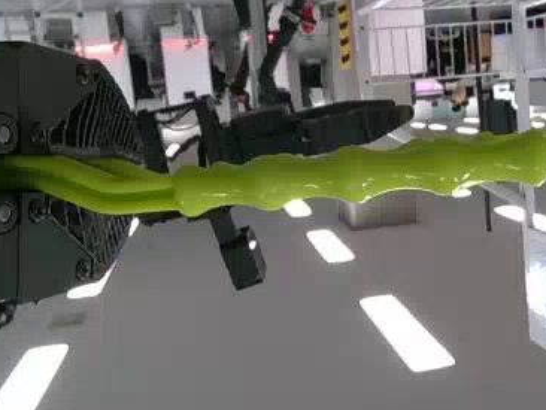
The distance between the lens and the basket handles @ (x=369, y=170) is 14.7 centimetres.
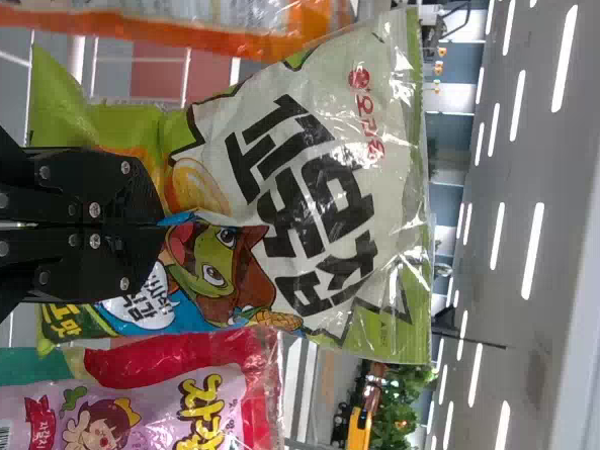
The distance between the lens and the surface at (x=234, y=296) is 18.5 centimetres.
